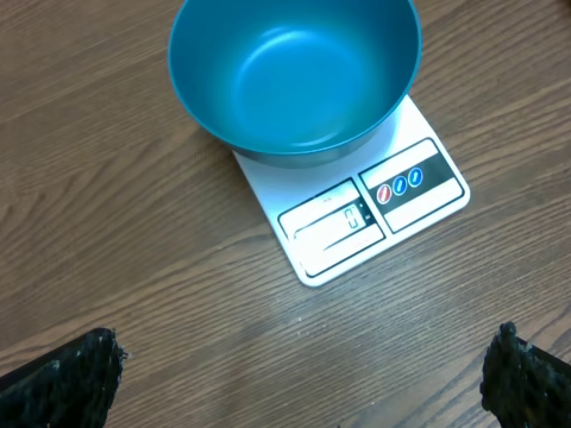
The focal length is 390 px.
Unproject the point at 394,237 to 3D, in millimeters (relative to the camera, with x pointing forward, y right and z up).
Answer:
(294, 84, -18)

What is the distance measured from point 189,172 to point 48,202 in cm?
13.1

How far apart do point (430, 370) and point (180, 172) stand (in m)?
0.26

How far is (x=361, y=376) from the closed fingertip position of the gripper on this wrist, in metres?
0.21

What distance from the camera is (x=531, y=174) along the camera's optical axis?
1.012 ft

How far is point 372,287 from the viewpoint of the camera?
29.9cm

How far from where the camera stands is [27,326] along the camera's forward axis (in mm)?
326

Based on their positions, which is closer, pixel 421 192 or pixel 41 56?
pixel 421 192

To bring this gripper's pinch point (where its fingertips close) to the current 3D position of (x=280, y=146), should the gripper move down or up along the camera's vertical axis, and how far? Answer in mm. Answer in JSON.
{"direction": "up", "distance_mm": 86}

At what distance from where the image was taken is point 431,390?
27.3 cm

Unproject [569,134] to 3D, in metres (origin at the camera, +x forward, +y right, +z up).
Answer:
(0.314, 0.243, 0.068)

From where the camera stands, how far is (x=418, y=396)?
0.27 meters

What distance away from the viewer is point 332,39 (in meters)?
0.32

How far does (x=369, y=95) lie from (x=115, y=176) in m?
0.23

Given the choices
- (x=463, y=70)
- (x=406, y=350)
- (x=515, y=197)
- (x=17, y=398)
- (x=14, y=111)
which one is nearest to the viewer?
(x=17, y=398)

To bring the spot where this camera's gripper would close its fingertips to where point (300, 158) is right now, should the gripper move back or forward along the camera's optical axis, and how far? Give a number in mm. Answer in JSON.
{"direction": "forward", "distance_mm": 154}

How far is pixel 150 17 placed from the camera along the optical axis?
0.41 metres

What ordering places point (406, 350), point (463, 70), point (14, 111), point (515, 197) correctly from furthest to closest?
1. point (14, 111)
2. point (463, 70)
3. point (515, 197)
4. point (406, 350)

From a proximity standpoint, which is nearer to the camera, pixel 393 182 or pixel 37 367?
pixel 37 367

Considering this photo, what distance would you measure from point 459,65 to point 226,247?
0.877 ft

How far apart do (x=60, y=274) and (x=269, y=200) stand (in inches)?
7.49

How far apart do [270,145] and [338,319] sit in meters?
0.14

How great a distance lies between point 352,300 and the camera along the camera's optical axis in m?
0.30

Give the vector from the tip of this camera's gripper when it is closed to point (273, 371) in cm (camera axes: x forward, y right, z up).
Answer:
(19.6, -1.4, -8.5)

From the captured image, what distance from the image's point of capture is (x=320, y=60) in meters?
0.32

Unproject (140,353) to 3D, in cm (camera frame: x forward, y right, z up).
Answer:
(30.8, -11.3, -11.0)

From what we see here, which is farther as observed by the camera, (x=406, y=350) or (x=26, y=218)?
(x=26, y=218)
